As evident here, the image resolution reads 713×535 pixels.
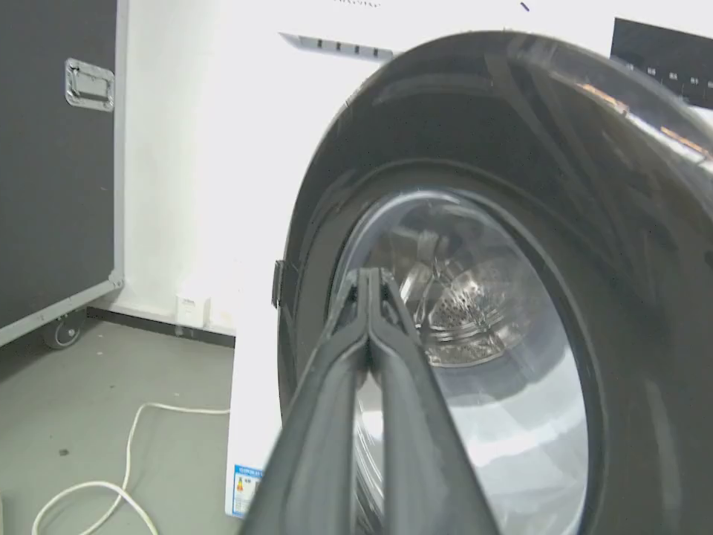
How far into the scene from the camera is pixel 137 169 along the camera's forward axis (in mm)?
1052

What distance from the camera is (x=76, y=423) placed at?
80.6 centimetres

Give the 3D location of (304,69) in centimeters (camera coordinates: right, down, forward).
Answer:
(-6.0, -22.4, 40.9)

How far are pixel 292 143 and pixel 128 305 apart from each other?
3.364 ft

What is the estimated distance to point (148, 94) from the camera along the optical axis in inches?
38.84

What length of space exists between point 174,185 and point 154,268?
26.9cm

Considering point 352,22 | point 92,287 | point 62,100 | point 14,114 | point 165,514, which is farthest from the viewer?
point 92,287

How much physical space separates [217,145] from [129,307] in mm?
602

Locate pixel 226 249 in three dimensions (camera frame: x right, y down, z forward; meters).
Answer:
(-0.378, -0.053, 1.084)

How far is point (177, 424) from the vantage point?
0.841 m

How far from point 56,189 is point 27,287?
0.772 feet

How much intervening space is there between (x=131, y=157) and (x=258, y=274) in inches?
32.18

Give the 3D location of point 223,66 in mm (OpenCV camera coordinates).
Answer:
(-344, -520, 938)

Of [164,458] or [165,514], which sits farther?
[164,458]

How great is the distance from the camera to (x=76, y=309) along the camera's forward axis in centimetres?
101.3

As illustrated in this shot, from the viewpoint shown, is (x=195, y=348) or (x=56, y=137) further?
(x=195, y=348)

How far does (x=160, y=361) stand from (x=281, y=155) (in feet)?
2.858

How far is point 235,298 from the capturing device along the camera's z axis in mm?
1122

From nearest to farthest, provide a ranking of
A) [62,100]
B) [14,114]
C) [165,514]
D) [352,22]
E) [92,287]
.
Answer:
[352,22] < [165,514] < [14,114] < [62,100] < [92,287]

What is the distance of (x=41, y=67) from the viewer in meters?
0.758

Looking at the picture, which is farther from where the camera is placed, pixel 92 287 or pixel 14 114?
pixel 92 287

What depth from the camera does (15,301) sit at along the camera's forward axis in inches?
32.54

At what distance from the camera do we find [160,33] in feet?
3.073
